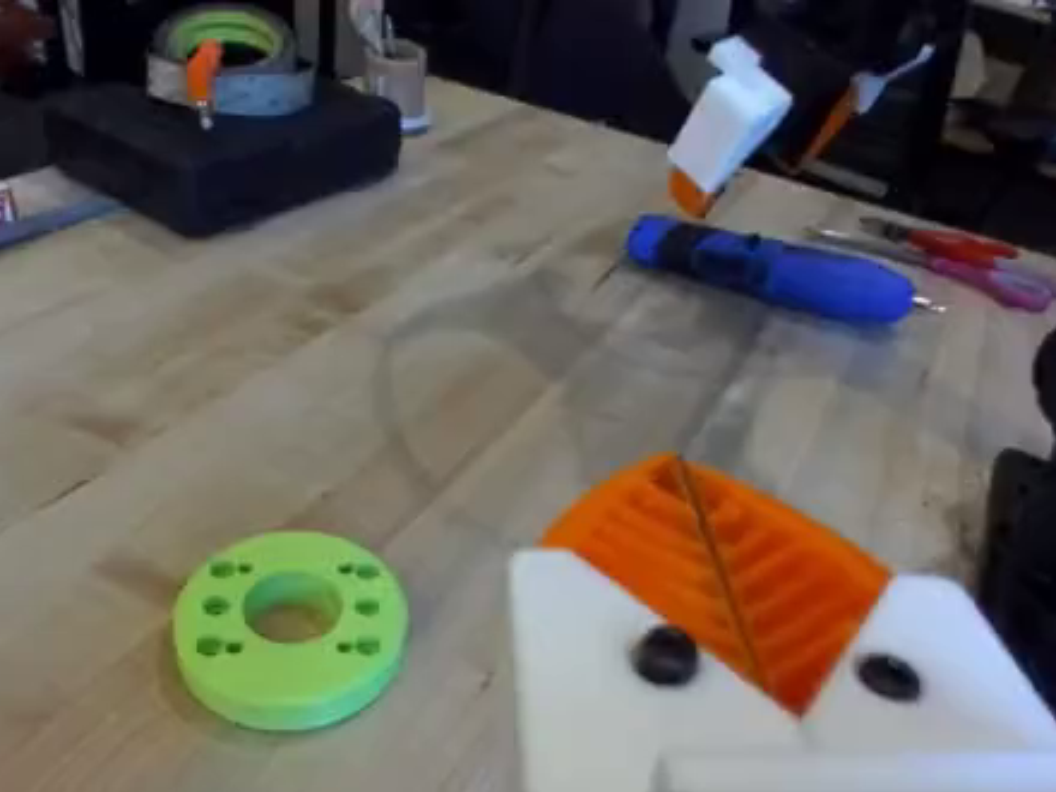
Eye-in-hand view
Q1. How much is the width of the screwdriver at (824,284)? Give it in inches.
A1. 1.7 in

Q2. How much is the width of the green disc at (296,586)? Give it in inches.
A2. 3.4 in

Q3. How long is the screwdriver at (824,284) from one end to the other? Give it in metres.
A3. 0.253 m

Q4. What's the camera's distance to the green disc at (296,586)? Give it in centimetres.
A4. 35.9 cm

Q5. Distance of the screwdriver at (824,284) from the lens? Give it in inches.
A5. 24.4 in

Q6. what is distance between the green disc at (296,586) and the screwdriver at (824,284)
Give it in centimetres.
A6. 44.8 cm

